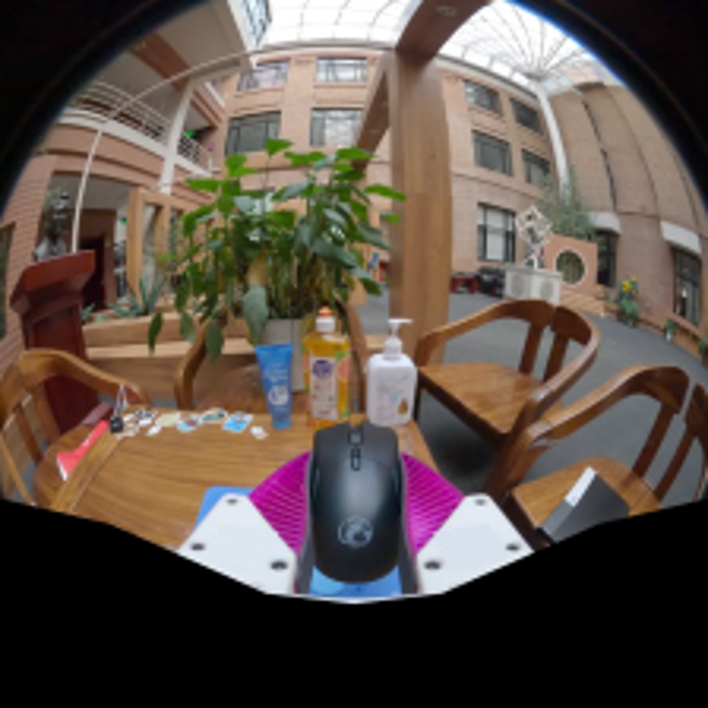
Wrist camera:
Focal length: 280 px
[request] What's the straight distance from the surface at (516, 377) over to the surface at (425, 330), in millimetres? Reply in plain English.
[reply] roughly 645 mm
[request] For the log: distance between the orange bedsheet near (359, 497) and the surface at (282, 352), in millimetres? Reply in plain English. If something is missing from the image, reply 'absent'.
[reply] absent
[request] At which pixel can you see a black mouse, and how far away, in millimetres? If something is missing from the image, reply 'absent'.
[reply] (355, 494), 117 mm
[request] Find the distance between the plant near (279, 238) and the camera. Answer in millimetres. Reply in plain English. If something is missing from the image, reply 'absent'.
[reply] Approximately 905 mm.
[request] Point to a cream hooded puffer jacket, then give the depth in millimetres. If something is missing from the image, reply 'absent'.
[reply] absent
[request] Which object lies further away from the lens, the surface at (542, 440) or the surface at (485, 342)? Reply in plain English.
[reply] Farther: the surface at (485, 342)
